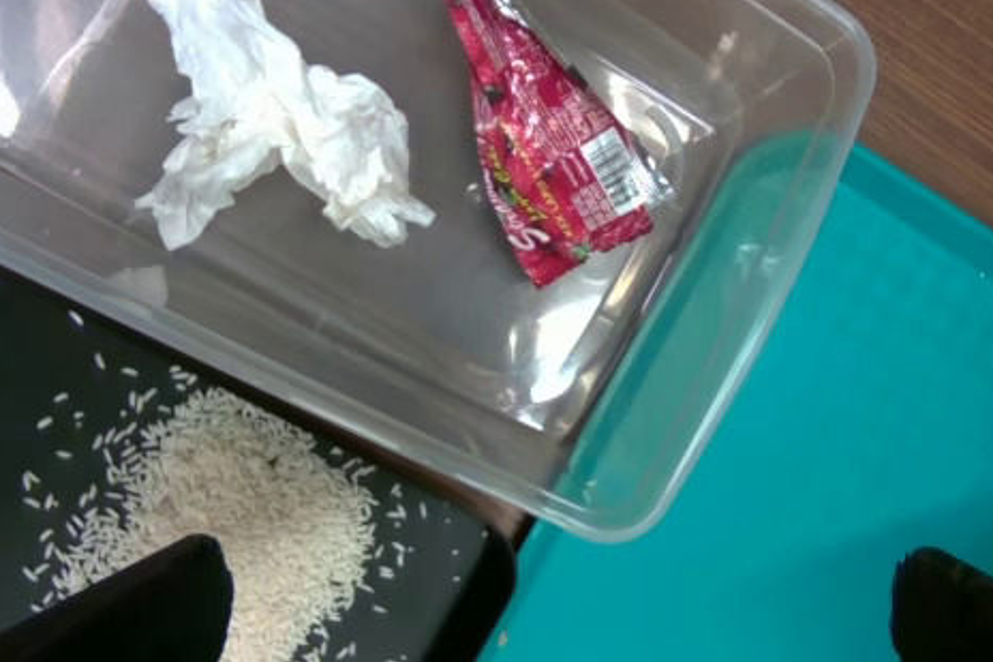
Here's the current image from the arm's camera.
**The gripper must shift which way to line up with the white tissue near <270, 114>, left or right? Tell me briefly.**
Left, as far as I can tell.

**The gripper must shift which way to line up with the teal tray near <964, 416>, left or right? Tell me briefly.**
Right, as far as I can tell.

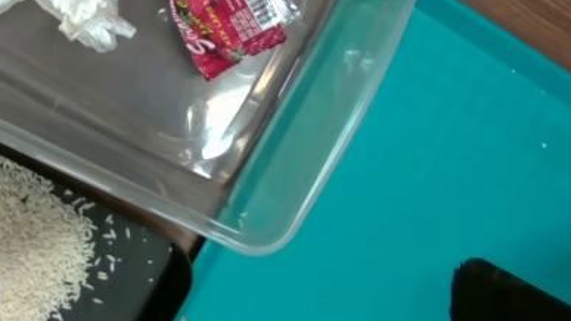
**The gripper must shift which way to line up with the teal tray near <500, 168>, left or right? Tell me briefly.**
Right, as far as I can tell.

